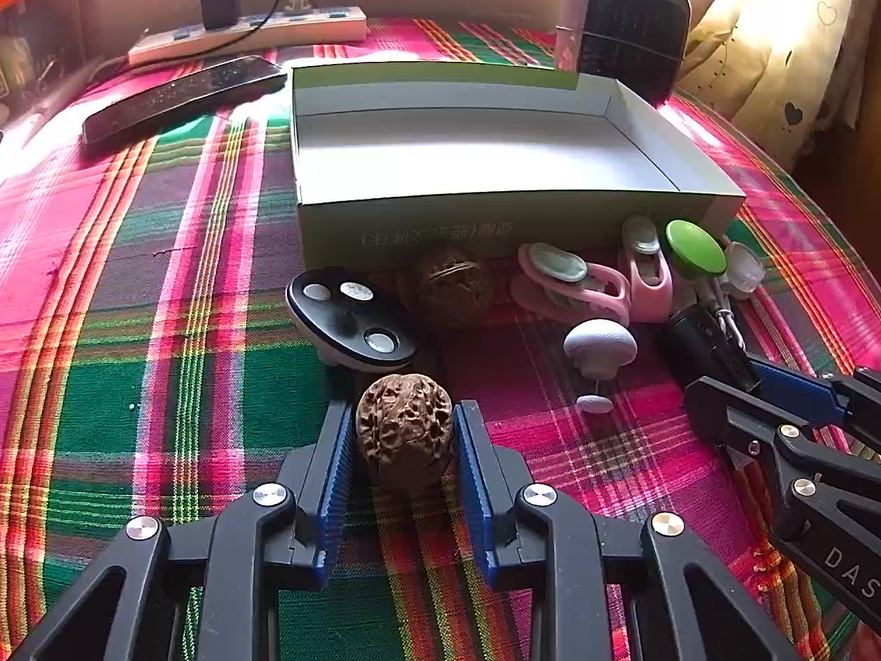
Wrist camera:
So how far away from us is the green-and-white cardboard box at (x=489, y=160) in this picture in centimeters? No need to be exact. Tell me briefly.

Around 22 cm.

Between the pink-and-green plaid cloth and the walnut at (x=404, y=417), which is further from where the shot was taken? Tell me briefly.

The pink-and-green plaid cloth, by depth.

